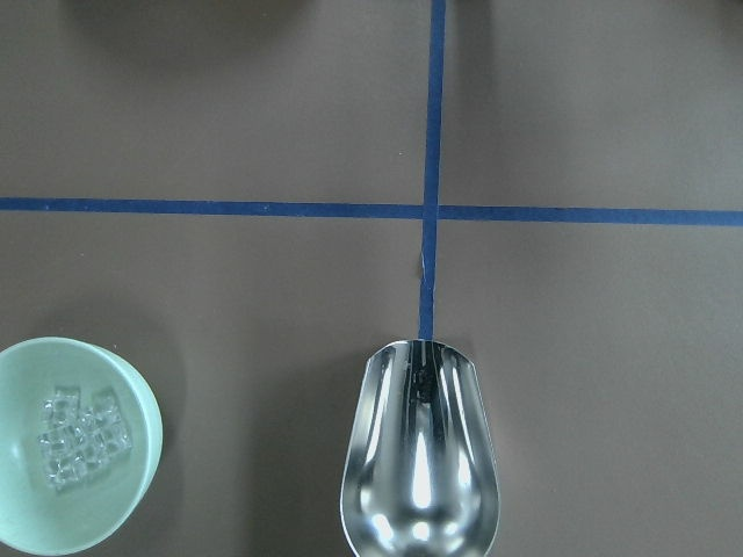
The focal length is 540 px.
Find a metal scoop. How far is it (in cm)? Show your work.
Pixel: (419, 490)
Endpoints: (348, 448), (491, 448)
Span in the image = 491 - 348 = 143 px
Physical span: about 9.3 cm
Depth = focal length * physical span / span in the image = 540 * 9.3 / 143 = 35.1 cm
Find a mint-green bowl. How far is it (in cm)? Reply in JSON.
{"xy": [44, 521], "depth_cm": 36.4}
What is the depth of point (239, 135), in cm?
39.4
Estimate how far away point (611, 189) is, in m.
0.368
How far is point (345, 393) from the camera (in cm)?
37.8
